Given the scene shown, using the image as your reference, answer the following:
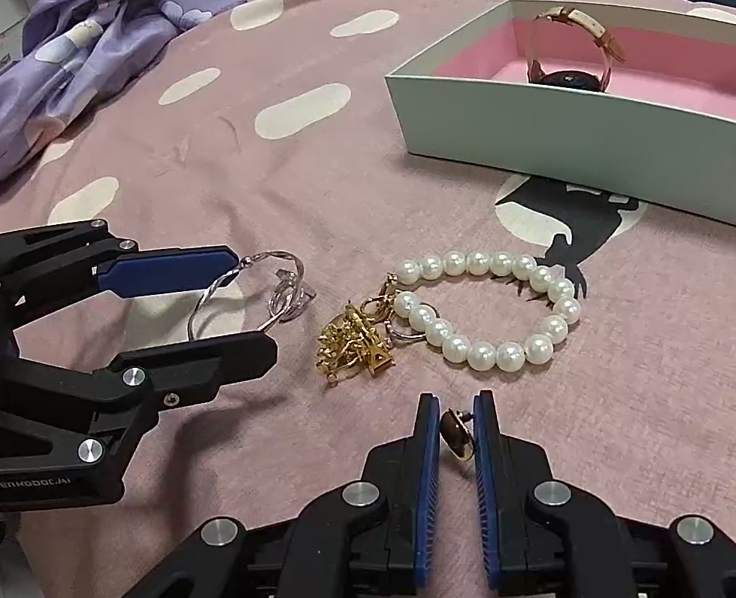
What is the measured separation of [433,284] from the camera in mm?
179

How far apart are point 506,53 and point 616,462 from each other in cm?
29.1

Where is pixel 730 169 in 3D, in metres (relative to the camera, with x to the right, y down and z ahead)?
(0.135, -0.050, 0.130)

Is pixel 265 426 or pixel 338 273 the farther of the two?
pixel 338 273

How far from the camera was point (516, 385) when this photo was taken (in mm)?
138

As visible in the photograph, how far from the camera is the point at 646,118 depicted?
0.143 m

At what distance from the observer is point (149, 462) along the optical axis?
0.502ft

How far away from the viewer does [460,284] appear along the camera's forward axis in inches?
6.89

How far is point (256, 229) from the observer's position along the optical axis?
0.227 metres

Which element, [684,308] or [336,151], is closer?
[684,308]

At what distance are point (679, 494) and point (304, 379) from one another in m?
0.127

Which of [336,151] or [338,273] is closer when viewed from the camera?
[338,273]

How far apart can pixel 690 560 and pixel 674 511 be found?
5.3 cm

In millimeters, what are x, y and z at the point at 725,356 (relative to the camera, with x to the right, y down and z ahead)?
(112, 20, 114)

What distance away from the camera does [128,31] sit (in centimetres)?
48.9

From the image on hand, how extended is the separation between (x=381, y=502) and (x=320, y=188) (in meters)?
0.188

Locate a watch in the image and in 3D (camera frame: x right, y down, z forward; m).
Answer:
[573,54], at (0.139, -0.176, 0.271)

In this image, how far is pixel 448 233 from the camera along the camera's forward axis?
0.642 ft
